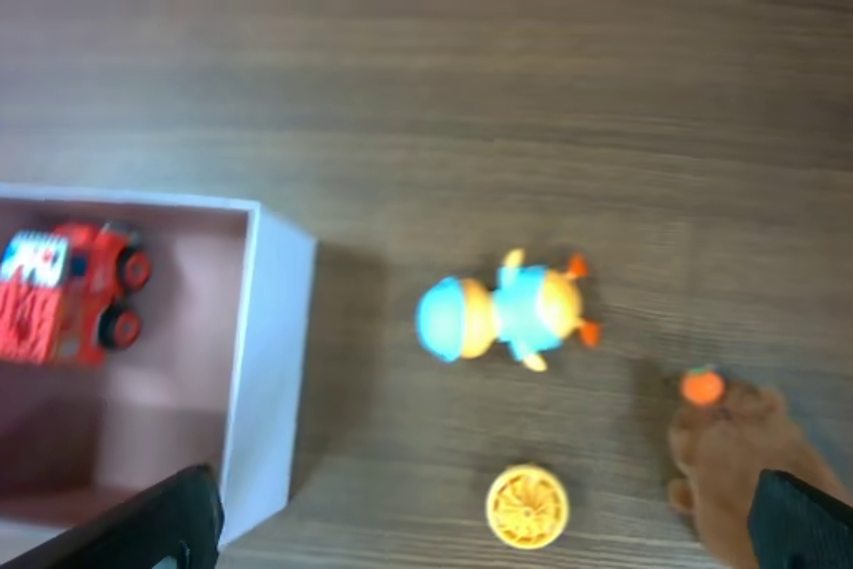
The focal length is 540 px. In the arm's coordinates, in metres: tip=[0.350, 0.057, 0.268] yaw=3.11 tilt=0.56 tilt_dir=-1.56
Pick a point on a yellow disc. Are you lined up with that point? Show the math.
Yellow disc: at (526, 503)
Where the gripper would land: (500, 398)
Error right in the image ≈ 0.017 m
Error up in the image ≈ -0.064 m
Image right, in the arm's axes = (cos(yaw), sin(yaw)) = (cos(3.11), sin(3.11)) = (-1.000, 0.032)
Image up, in the arm's axes = (-sin(yaw), cos(yaw)) = (-0.032, -1.000)
Move = error right × image right + error up × image up = 0.017 × (-1.000, 0.032) + (-0.064) × (-0.032, -1.000) = (-0.015, 0.065) m
Target = tip + move = (0.350, 0.057) + (-0.015, 0.065) = (0.335, 0.122) m
Length of the move = √((-0.015)² + 0.065²) = 0.067 m
Lined up (within 0.02 m)? 0.067 ≥ 0.02, so no
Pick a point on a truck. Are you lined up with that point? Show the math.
Truck: at (63, 295)
Where the gripper would land: (500, 398)
Error right in the image ≈ -0.273 m
Error up in the image ≈ 0.062 m
Image right, in the arm's axes = (cos(yaw), sin(yaw)) = (cos(3.11), sin(3.11)) = (-1.000, 0.032)
Image up, in the arm's axes = (-sin(yaw), cos(yaw)) = (-0.032, -1.000)
Move = error right × image right + error up × image up = -0.273 × (-1.000, 0.032) + 0.062 × (-0.032, -1.000) = (0.271, -0.071) m
Target = tip + move = (0.350, 0.057) + (0.271, -0.071) = (0.621, -0.014) m
Length of the move = √(0.271² + (-0.071)²) = 0.280 m
Lined up (within 0.02 m)? 0.280 ≥ 0.02, so no
